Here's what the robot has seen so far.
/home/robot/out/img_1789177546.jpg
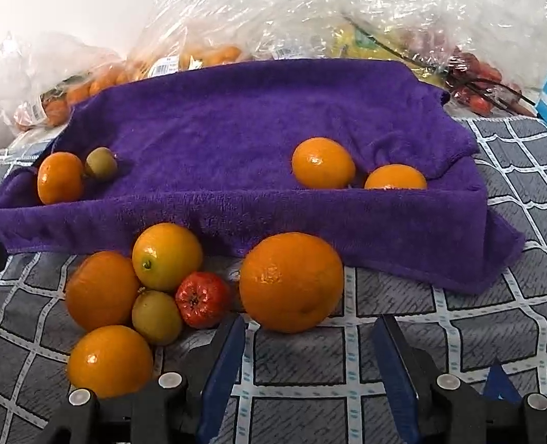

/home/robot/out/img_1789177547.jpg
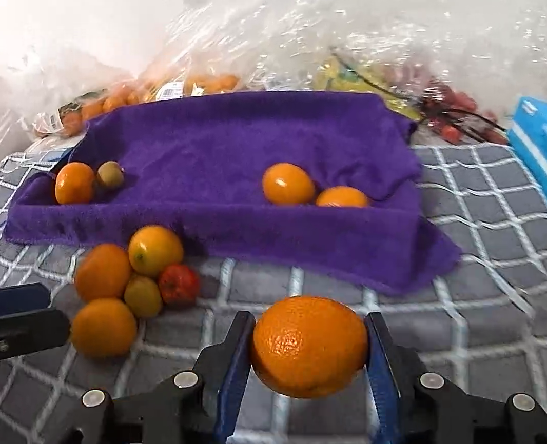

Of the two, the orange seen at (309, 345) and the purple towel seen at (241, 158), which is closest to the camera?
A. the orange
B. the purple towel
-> A
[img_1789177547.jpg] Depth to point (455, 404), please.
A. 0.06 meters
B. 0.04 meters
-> A
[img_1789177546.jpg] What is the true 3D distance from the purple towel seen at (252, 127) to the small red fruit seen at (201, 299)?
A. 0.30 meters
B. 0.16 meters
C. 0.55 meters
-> B
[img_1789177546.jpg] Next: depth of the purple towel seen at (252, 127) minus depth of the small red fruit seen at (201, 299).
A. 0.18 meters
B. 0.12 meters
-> B
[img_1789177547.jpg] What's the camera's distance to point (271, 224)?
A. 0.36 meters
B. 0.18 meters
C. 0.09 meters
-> B
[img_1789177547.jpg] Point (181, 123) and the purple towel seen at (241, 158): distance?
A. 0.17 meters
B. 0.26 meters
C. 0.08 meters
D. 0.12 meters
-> D
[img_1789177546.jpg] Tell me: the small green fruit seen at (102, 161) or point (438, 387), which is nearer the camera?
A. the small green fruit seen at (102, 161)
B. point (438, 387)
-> B
